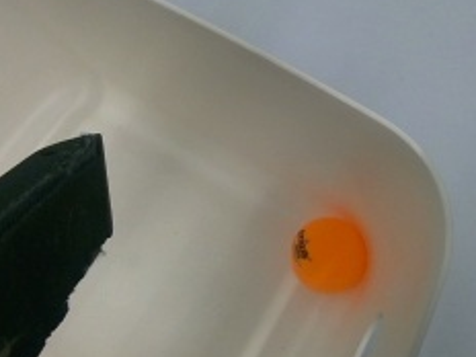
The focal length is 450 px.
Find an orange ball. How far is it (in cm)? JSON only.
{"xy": [329, 251], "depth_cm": 25.9}
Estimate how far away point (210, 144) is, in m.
0.287
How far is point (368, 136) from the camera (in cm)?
15.2
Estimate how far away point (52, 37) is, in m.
0.270
